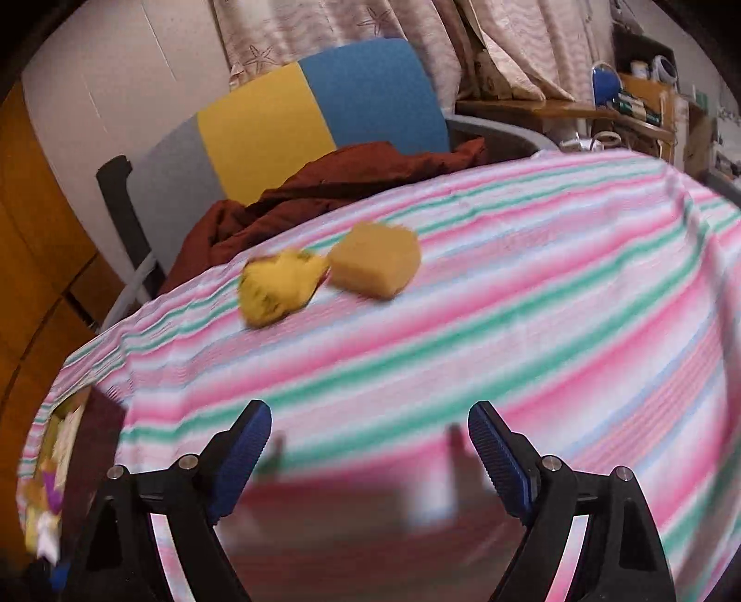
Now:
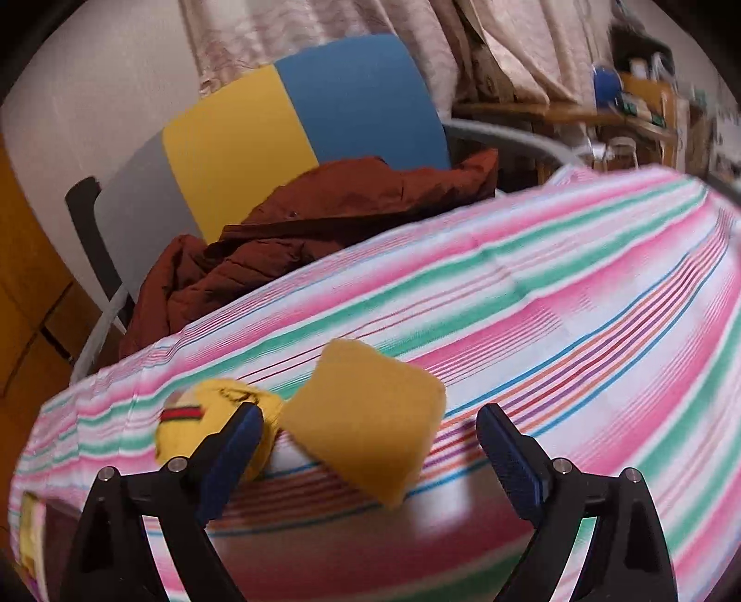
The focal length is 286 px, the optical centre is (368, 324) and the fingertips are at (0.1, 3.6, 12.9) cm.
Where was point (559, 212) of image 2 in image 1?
[516, 174]
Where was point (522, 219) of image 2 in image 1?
[486, 178]
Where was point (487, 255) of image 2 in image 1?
[457, 197]
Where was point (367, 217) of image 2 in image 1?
[380, 183]
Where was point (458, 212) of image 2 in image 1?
[442, 176]
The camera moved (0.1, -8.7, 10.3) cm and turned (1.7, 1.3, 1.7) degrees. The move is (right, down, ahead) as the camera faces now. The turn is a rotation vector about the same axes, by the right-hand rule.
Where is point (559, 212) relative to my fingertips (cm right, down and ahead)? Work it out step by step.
In image 1: (516, 174)
Lens distortion: too large to triangulate
Depth by eye ≈ 20.6 cm
Right of the camera ≈ 17.6 cm
Down from the camera ≈ -10.3 cm
From the fingertips = (right, down, depth) - fingertips = (17.6, -10.3, 20.6) - (0.1, 3.6, 12.9) = (17.5, -13.9, 7.7) cm
Between the fingers? no
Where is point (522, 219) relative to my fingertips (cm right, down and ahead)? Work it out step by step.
In image 1: (486, 178)
Lens distortion: noticeable, but triangulation still works here
Without the rotation = (486, 178) rotated by (-1.7, -1.3, -1.7) degrees = (473, 187)
Shift in x = 473 - 522 = -49 px
Pixels from centre = 473 - 368 = 105 px
Depth = (focal length · move right - pixels from centre · move ahead) / shift = (286 · 0.1 - 105 · 10.3) / (-49) = (28.6 - 1081.5) / (-49) = -1052.9 / (-49) = 21.5 cm
Right of the camera ≈ 13.7 cm
Down from the camera ≈ -9.2 cm
From the fingertips = (right, down, depth) - fingertips = (13.7, -9.2, 21.5) - (0.1, 3.6, 12.9) = (13.6, -12.8, 8.6) cm
Between the fingers? no
